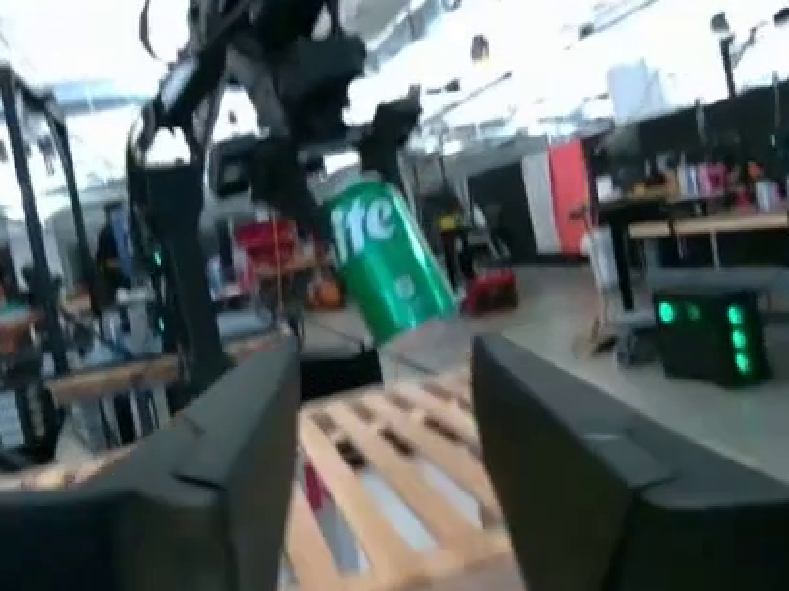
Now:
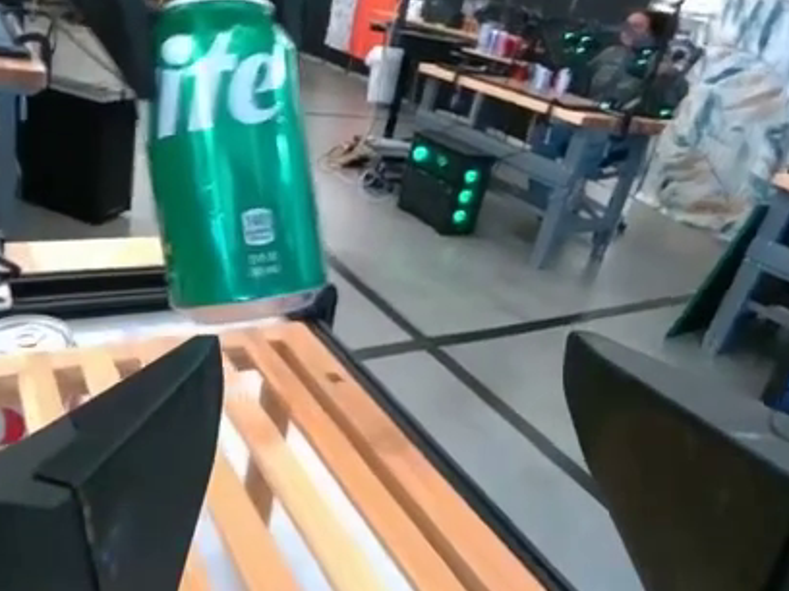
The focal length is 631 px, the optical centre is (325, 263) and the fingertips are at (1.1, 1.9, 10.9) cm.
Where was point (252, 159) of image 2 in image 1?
[396, 256]
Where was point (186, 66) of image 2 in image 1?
[343, 223]
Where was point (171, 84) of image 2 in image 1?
[339, 234]
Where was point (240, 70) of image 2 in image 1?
[369, 213]
